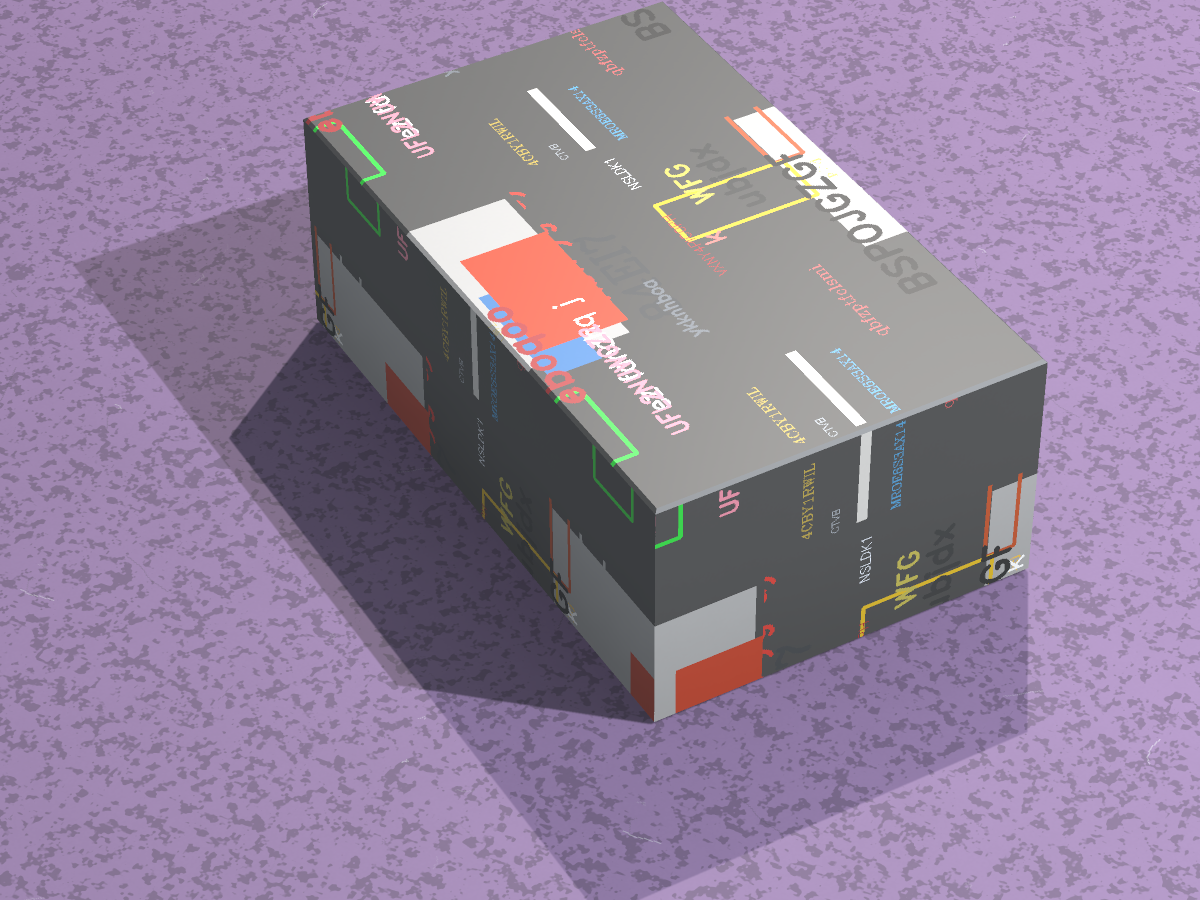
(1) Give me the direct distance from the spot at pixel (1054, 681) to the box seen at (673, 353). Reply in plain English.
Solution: A string stretched from the spot at pixel (1054, 681) to the box seen at (673, 353) would measure 113 mm.
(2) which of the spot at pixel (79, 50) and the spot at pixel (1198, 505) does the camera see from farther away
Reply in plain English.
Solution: Of the spot at pixel (79, 50) and the spot at pixel (1198, 505), the camera is farther from the spot at pixel (79, 50).
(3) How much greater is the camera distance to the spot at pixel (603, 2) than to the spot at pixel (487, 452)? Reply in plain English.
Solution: The offset in depth of the spot at pixel (603, 2) relative to the spot at pixel (487, 452) is 185 mm.
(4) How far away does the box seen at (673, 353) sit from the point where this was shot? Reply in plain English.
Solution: Looking through the camera, the box seen at (673, 353) is about 815 mm away.
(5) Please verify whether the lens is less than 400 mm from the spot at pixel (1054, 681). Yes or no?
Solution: no
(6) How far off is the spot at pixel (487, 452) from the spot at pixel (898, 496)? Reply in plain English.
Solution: The distance from the spot at pixel (898, 496) to the spot at pixel (487, 452) is 100 mm.
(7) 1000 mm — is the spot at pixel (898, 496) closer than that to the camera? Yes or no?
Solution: yes
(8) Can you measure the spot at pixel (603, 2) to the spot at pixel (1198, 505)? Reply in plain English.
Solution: As the crow flies, the spot at pixel (603, 2) to the spot at pixel (1198, 505) is 257 mm.
